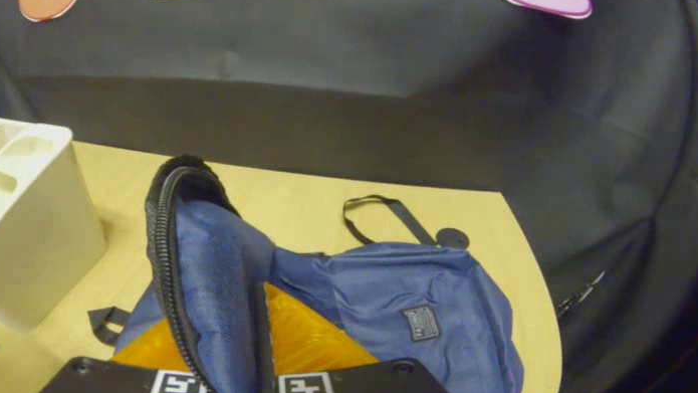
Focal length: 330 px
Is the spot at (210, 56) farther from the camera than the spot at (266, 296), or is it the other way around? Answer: The spot at (210, 56) is further away.
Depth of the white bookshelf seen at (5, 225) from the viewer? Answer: Estimated at 16.1 cm.
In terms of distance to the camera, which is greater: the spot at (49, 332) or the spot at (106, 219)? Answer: The spot at (106, 219) is further.
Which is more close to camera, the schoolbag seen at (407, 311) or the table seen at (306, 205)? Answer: The schoolbag, I think.
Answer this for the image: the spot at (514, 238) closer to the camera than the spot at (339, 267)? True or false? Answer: False.
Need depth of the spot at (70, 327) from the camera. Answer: It's roughly 23.6 cm from the lens.
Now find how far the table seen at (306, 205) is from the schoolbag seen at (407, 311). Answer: Straight line: 27.6 cm.
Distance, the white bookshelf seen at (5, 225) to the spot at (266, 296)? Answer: I get 26.1 cm.
